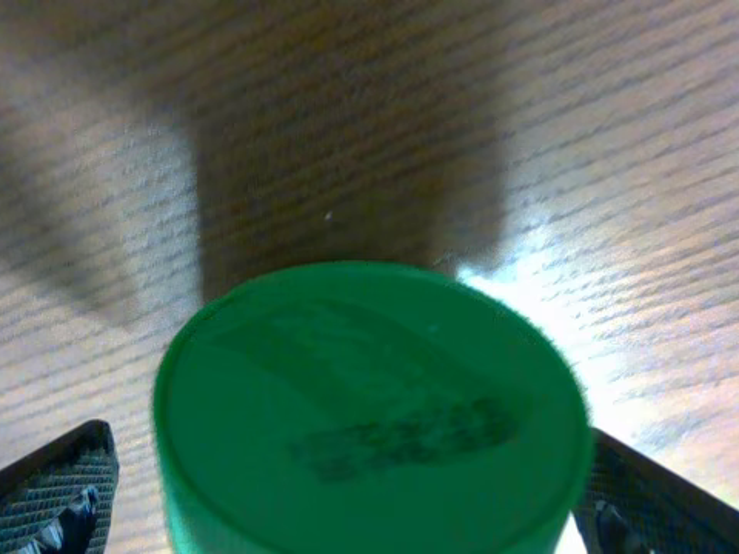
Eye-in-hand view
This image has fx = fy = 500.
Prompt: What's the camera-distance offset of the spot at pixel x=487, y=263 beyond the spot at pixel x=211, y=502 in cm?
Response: around 4.1 cm

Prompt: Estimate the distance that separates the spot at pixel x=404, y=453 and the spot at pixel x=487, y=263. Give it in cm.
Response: around 4.9 cm

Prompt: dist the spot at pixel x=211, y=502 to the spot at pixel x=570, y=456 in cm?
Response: around 5.2 cm

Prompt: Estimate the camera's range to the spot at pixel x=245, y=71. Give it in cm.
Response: around 8.2 cm

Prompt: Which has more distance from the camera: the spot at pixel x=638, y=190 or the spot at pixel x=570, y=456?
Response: the spot at pixel x=638, y=190

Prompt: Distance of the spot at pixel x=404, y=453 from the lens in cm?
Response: around 7.2 cm

